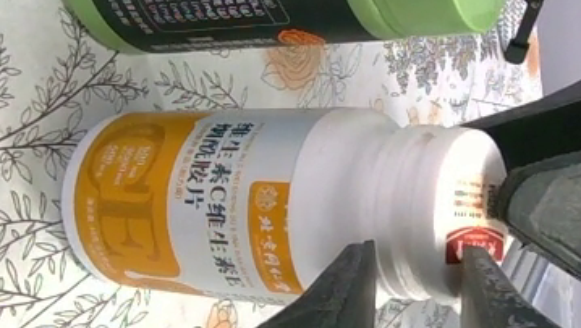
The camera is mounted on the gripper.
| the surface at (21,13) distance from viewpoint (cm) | 18.5 |
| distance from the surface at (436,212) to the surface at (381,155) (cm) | 1.9 |
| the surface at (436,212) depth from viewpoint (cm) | 14.1 |
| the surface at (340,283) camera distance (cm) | 11.6 |
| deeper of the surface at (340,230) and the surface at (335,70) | surface at (335,70) |
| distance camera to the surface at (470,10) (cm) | 14.8 |
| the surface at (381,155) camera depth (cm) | 15.2 |
